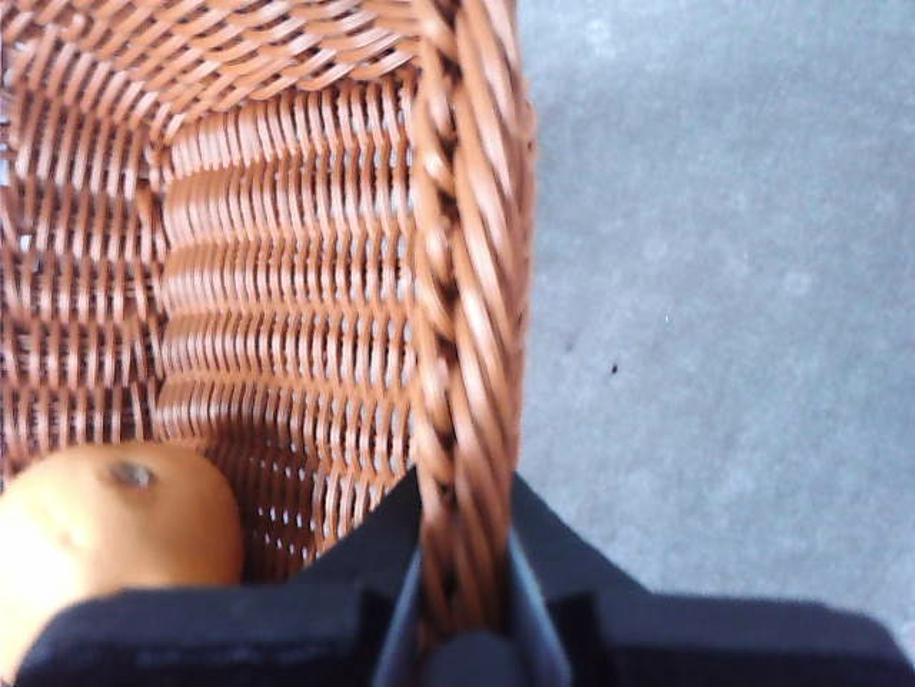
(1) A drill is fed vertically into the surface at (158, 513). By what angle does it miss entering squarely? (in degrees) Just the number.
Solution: 76
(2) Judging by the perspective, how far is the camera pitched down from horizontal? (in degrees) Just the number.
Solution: 64
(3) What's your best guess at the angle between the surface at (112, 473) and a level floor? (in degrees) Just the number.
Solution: 66
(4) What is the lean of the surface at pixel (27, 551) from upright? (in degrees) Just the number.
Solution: 72
